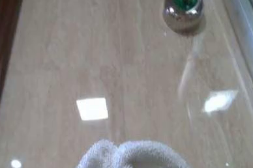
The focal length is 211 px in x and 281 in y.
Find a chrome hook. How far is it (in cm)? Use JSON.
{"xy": [182, 10], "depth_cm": 40.9}
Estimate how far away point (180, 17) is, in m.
0.41
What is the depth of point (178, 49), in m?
0.41
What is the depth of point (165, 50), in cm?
40.7
